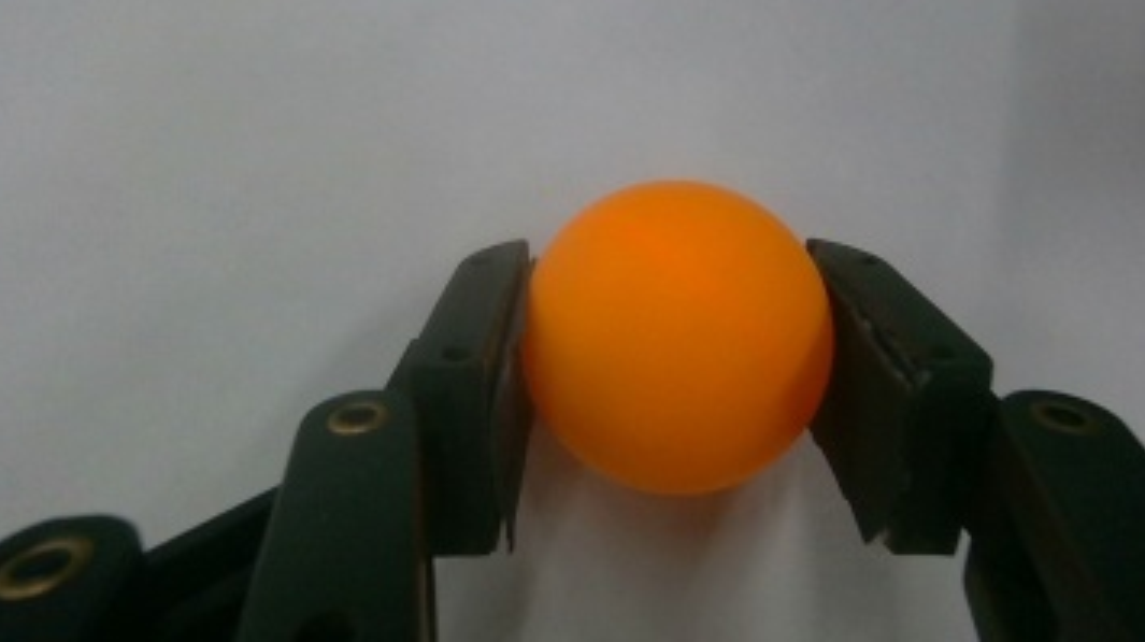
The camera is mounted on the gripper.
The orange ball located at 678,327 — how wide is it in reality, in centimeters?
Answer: Probably around 3 cm.
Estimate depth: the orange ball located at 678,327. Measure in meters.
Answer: It's roughly 0.07 m from the lens.
